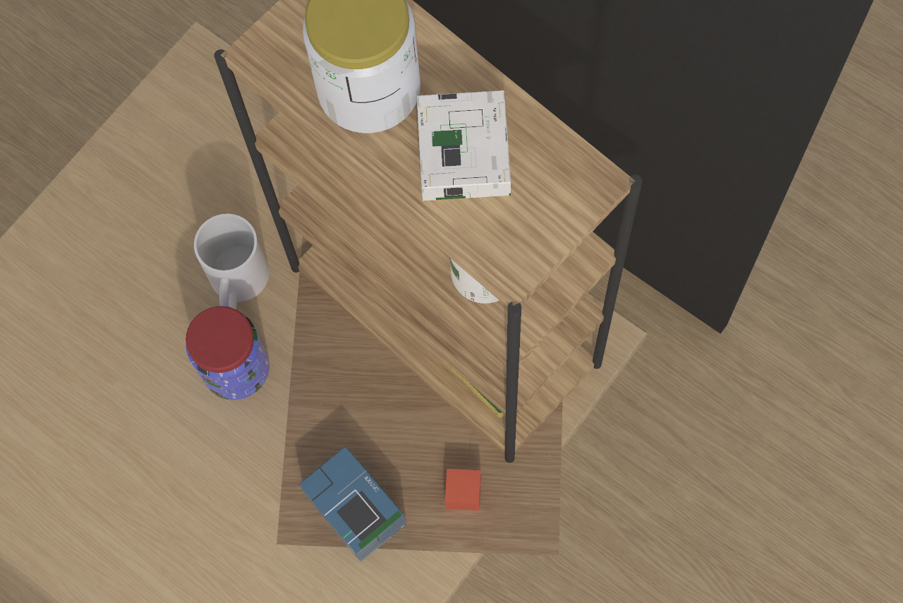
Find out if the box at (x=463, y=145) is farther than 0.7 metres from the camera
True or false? True.
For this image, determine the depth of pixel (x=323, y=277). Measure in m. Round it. Around 1.8 metres.
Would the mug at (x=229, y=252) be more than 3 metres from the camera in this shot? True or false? False.
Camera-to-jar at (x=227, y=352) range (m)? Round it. Around 1.7 metres.
